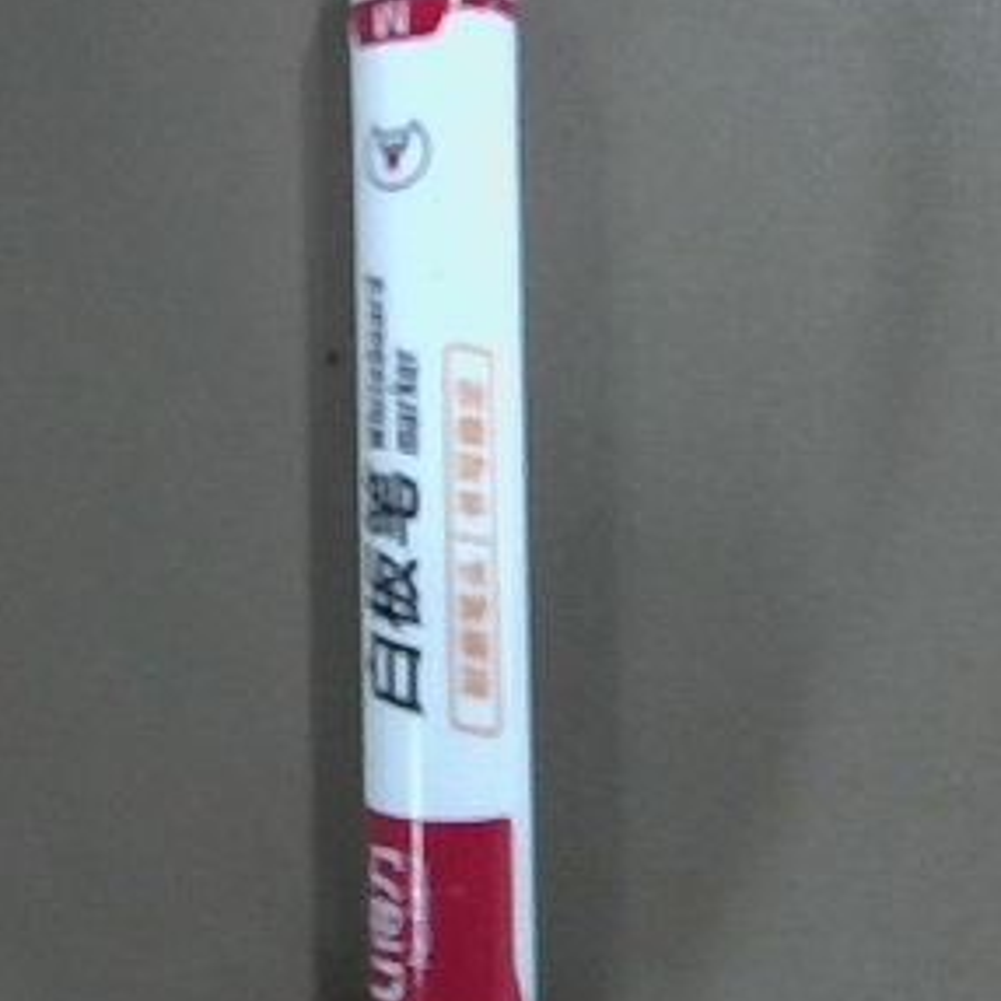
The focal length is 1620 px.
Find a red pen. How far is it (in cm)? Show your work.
Location: (442, 537)
Opposite edges: (363, 513), (528, 509)
Size in pixels = sqrt((528 - 363)^2 + (513 - 509)^2) = 165 px
Actual size ≈ 1.4 cm
Depth = focal length * actual size / size in pixels = 1620 * 1.4 / 165 = 13.7 cm
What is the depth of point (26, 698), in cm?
15.6
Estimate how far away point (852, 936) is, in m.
0.155
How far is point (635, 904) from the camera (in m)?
0.155
